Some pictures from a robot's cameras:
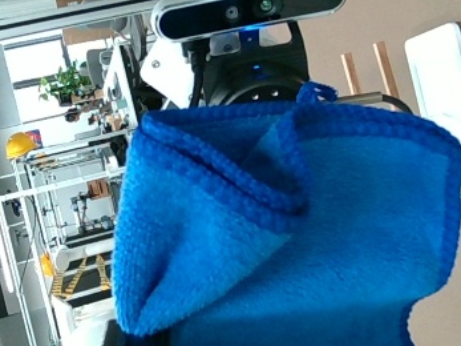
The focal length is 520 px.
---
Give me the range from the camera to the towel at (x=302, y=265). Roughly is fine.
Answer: Roughly 14 centimetres
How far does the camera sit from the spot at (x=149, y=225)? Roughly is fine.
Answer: Roughly 14 centimetres
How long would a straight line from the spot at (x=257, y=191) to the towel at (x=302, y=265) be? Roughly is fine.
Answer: Roughly 3 centimetres
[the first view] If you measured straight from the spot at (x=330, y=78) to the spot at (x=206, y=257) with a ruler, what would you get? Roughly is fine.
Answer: Roughly 100 centimetres
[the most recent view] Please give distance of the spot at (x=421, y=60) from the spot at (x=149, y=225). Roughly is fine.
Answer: Roughly 77 centimetres
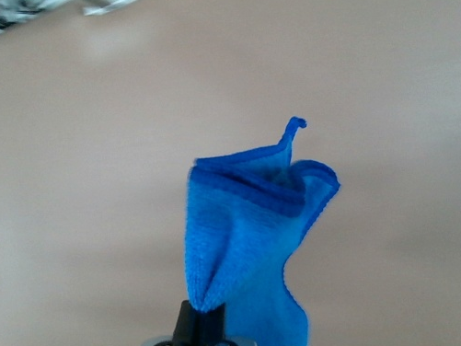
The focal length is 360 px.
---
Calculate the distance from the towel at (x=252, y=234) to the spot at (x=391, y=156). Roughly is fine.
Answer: Roughly 32 centimetres
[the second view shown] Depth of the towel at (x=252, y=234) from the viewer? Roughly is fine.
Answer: Roughly 14 centimetres
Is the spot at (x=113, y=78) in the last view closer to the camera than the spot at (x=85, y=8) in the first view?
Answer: Yep
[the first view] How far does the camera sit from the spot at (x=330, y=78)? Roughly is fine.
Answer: Roughly 109 centimetres
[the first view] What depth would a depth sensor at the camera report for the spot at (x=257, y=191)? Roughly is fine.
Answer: Roughly 13 centimetres
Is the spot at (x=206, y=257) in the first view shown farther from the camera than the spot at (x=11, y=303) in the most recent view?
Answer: Nope
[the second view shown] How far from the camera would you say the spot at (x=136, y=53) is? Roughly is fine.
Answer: Roughly 54 centimetres
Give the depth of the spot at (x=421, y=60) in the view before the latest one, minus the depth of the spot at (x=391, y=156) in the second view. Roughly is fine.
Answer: 41 centimetres
